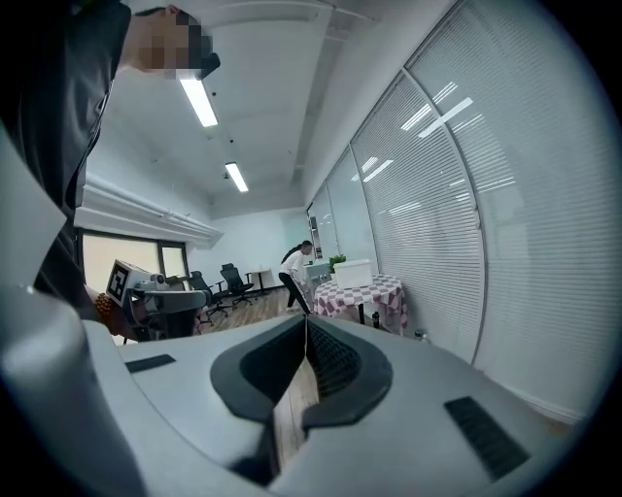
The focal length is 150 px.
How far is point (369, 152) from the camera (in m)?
1.388
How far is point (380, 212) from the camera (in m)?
1.456
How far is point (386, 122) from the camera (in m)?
1.036
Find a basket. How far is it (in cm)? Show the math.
Pixel: (353, 272)
Edges: (335, 276), (371, 272)
Apparent size = √((371 - 335)² + (276 - 272)²) = 36 px
Actual size ≈ 32.0 cm
Distance = focal length × actual size / apparent size = 150 × 32.0 / 36 = 133.3 cm
